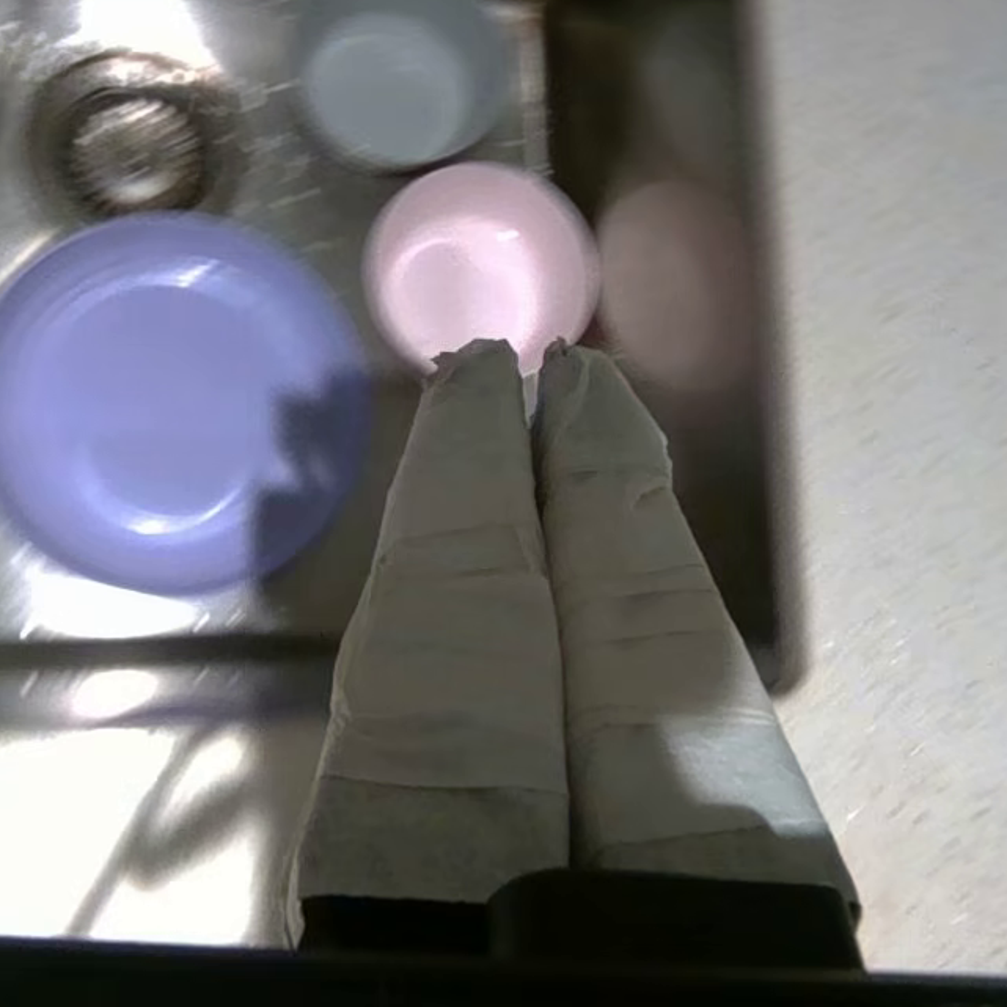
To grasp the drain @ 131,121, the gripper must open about 10.8 centimeters.
